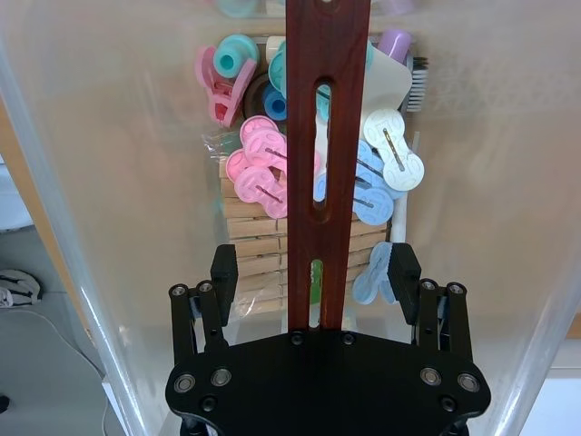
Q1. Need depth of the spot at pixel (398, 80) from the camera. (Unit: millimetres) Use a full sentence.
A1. Seen from the camera, the spot at pixel (398, 80) lies at a depth of 213 millimetres.

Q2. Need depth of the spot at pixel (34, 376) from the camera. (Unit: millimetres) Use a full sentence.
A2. Seen from the camera, the spot at pixel (34, 376) lies at a depth of 1148 millimetres.

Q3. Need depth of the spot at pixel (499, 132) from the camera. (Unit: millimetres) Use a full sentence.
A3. Seen from the camera, the spot at pixel (499, 132) lies at a depth of 248 millimetres.

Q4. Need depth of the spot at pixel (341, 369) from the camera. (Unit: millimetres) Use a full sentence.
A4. Seen from the camera, the spot at pixel (341, 369) lies at a depth of 112 millimetres.

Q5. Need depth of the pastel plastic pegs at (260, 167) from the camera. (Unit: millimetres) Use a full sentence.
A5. Seen from the camera, the pastel plastic pegs at (260, 167) lies at a depth of 216 millimetres.

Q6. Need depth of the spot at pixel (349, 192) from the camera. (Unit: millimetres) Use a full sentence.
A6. Seen from the camera, the spot at pixel (349, 192) lies at a depth of 115 millimetres.

